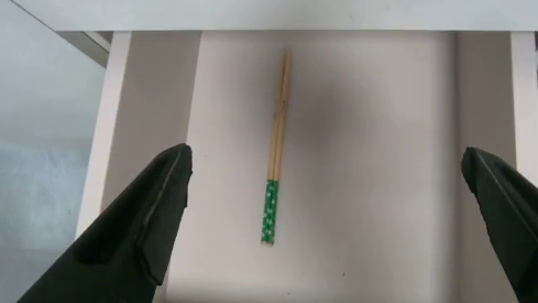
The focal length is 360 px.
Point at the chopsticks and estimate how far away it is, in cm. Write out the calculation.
Position in the image: (276, 150)
Edges: (267, 243), (285, 52)
Span in the image = √((285 − 267)² + (243 − 52)²) = 192 px
Physical span ≈ 22.2 cm
Distance = focal length × physical span ÷ span in the image = 360 × 22.2 ÷ 192 = 41.6 cm
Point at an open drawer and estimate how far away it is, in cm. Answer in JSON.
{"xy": [393, 244], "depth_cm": 38.1}
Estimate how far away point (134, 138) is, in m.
0.321
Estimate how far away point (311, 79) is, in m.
0.419
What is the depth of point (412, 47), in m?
0.404
